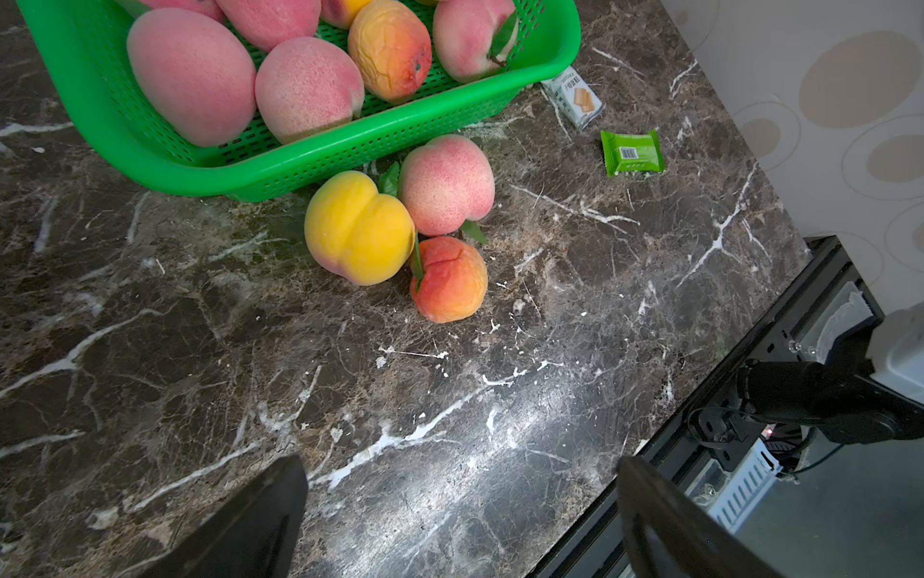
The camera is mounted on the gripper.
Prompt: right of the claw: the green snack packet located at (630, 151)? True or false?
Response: True

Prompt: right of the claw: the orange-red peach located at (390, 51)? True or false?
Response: False

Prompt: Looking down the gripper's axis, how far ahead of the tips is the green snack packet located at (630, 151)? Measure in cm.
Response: Approximately 36.0 centimetres

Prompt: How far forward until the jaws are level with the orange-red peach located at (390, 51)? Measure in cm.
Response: Approximately 26.1 centimetres

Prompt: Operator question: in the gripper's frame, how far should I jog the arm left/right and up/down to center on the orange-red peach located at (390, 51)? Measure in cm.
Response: 5.7 centimetres to the left / 13.1 centimetres up

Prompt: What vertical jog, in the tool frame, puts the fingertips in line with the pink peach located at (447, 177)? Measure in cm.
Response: 4.5 centimetres up

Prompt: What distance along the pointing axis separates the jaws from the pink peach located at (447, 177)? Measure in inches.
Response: Approximately 7.9 inches

